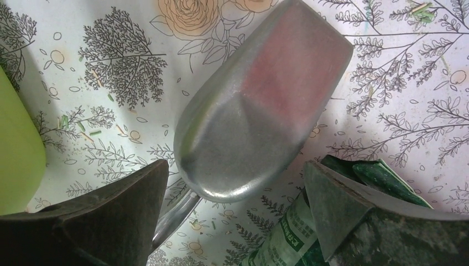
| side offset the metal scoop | Right 0.01 metres |
